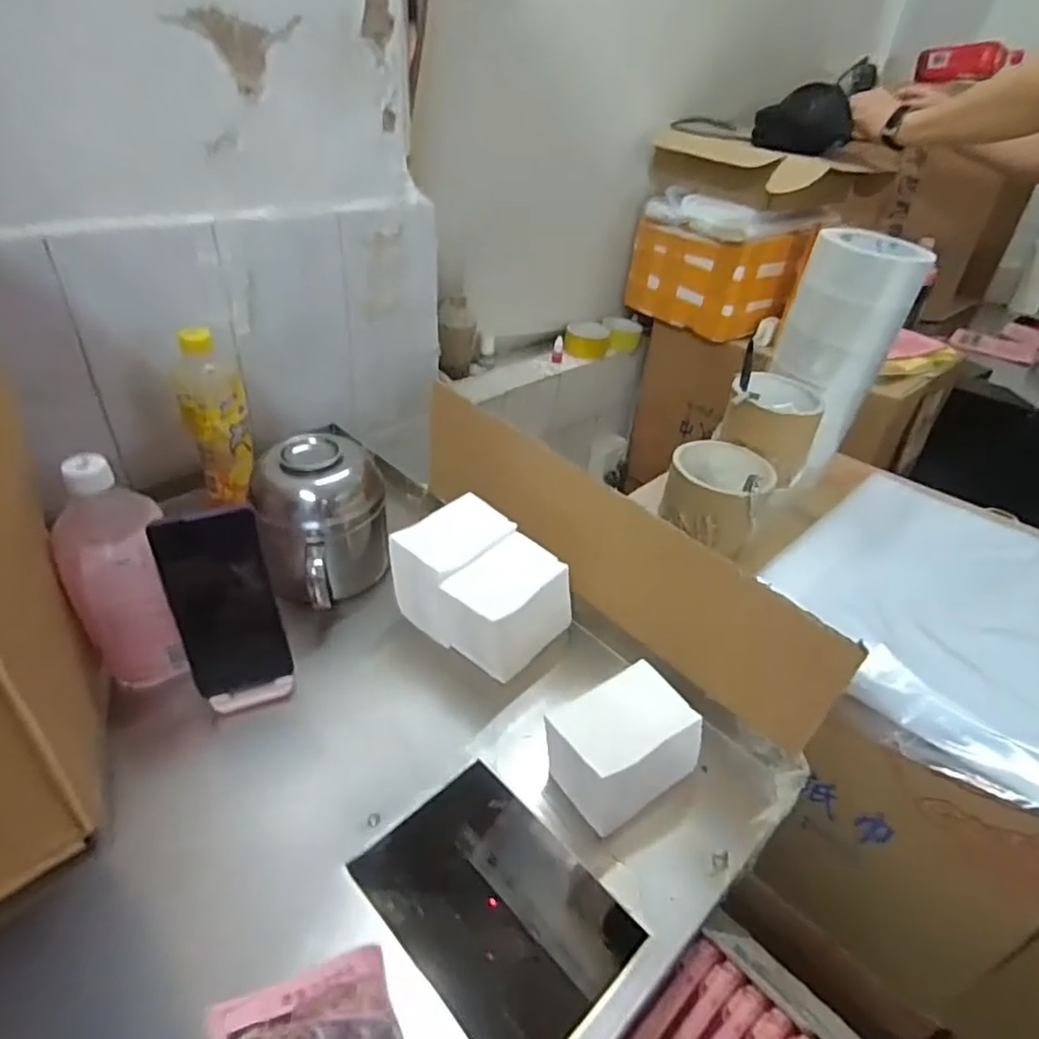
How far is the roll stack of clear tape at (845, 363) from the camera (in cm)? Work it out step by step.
Edges: (917, 244), (793, 484)
Physical size ≈ 31.6 cm
Apparent size = √((917 − 793)² + (484 − 244)²) = 270 px
Focal length ≈ 620 px
Depth = focal length × physical size ÷ apparent size = 620 × 31.6 ÷ 270 = 72.6 cm
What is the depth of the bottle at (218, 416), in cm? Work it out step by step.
Edges: (194, 327), (236, 504)
Physical size ≈ 20.0 cm
Apparent size = √((236 − 194)² + (504 − 327)²) = 182 px
Depth = focal length × physical size ÷ apparent size = 620 × 20.0 ÷ 182 = 68.1 cm
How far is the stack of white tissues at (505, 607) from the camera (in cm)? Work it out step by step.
Edges: (454, 650), (556, 557)
Physical size ≈ 13.0 cm
Apparent size = √((556 − 454)² + (650 − 557)²) = 138 px
Depth = focal length × physical size ÷ apparent size = 620 × 13.0 ÷ 138 = 58.4 cm
